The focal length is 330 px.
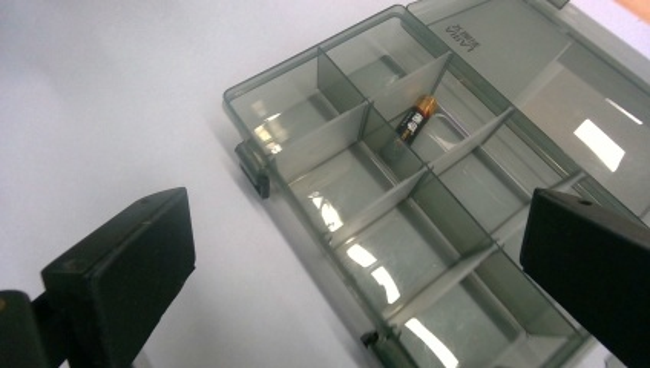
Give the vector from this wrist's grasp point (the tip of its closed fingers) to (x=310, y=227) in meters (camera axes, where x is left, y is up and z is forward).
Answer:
(0.016, -0.015, 0.049)

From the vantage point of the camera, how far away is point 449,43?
9.91 inches

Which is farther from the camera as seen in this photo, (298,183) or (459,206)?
(298,183)

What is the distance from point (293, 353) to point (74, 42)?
0.27m

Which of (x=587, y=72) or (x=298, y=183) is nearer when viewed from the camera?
(x=298, y=183)

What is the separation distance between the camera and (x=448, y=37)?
10.00 inches

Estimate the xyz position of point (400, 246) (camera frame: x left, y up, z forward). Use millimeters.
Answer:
(-44, -36, 191)

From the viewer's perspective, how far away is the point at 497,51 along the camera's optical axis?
9.84 inches

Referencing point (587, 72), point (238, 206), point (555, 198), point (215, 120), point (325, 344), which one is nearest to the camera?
point (555, 198)

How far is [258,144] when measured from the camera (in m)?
0.17

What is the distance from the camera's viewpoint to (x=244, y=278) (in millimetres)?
184

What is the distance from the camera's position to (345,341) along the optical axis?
0.568 ft

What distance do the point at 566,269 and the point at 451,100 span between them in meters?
0.17

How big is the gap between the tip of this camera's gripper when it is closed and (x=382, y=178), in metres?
0.10

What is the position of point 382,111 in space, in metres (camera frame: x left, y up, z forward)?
(-0.035, 0.043, 0.200)

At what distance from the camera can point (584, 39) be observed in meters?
0.26

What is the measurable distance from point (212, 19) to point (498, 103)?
215 millimetres

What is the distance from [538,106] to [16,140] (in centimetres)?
35.1

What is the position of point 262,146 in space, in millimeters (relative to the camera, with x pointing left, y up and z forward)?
(31, 19, 171)

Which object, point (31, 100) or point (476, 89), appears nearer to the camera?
point (476, 89)

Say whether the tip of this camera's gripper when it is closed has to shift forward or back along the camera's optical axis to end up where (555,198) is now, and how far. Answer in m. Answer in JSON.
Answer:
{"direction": "back", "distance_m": 0.031}

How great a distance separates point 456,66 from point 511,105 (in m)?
0.04

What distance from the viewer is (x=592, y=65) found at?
0.25 m

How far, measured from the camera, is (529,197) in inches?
8.07

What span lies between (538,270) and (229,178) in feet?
0.55

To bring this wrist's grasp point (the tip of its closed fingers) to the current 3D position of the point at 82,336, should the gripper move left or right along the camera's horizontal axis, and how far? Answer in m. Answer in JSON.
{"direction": "left", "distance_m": 0.050}

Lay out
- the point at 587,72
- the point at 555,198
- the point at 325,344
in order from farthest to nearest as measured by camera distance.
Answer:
the point at 587,72 > the point at 325,344 > the point at 555,198
